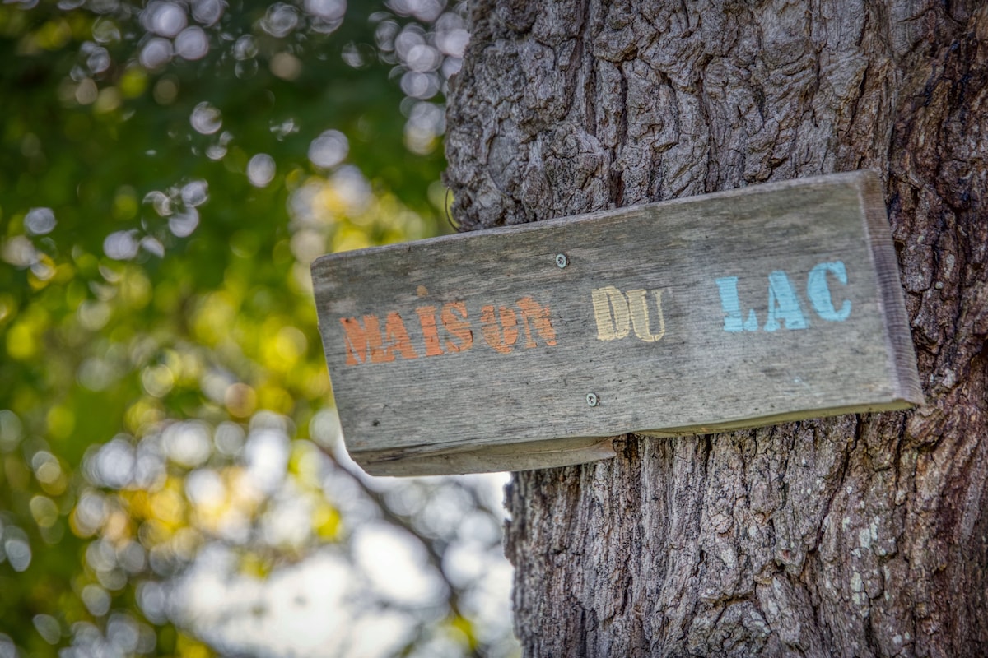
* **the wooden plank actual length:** 42 centimeters.
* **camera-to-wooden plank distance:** 90 centimeters.
